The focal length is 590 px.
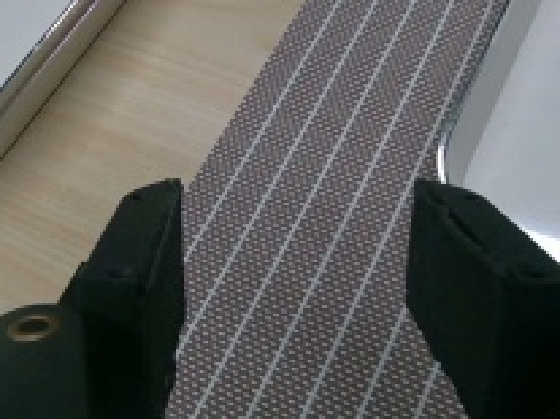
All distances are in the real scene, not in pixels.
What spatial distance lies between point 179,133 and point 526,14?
12.2 centimetres

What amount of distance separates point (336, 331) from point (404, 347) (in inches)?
0.72

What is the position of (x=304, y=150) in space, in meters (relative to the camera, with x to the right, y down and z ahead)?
(0.008, -0.019, 0.191)

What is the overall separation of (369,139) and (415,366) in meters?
0.072

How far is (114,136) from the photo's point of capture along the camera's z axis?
203 millimetres

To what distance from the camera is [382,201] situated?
0.180 meters

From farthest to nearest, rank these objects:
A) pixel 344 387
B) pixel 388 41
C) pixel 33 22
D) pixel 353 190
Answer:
1. pixel 33 22
2. pixel 388 41
3. pixel 353 190
4. pixel 344 387

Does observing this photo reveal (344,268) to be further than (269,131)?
No

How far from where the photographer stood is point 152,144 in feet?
0.655

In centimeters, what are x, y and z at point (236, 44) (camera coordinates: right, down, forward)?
(-1.6, -6.1, 21.6)

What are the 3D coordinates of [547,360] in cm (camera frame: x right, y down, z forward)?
(3.2, 1.8, 7.3)

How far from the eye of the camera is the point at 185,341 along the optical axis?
0.167 m

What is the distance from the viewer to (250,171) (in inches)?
7.47

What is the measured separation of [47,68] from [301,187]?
101 mm

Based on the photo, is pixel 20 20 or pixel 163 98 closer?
pixel 163 98

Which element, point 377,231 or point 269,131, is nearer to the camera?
point 377,231

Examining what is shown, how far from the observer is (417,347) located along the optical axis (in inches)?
6.28

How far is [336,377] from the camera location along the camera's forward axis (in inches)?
6.22

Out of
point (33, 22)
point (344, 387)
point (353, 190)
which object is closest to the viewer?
point (344, 387)

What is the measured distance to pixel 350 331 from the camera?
0.163 meters

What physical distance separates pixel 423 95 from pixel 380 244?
0.182 ft

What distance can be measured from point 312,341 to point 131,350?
3.86 inches

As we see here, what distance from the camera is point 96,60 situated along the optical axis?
0.725ft
